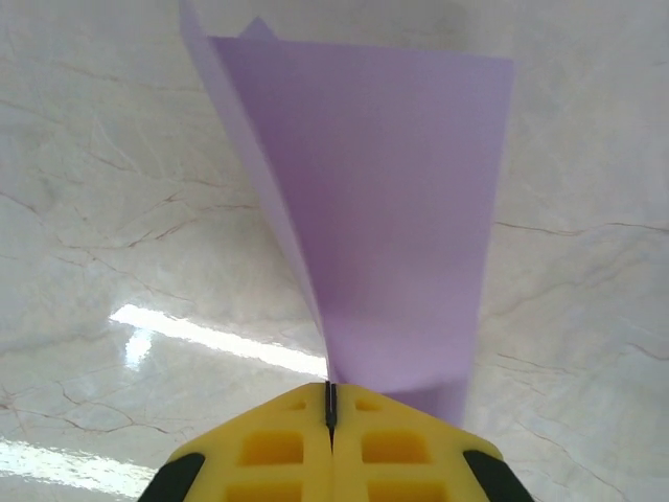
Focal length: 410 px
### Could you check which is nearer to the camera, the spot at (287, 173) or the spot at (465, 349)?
The spot at (287, 173) is closer.

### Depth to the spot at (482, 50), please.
It's about 12.3 centimetres away.

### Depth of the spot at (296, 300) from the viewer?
Approximately 13.7 centimetres.

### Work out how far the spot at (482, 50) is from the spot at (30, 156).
Looks like 13.6 centimetres.

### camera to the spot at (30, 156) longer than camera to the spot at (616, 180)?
no

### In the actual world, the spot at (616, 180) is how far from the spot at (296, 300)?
roughly 11.7 centimetres

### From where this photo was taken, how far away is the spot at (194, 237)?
About 12.7 centimetres.

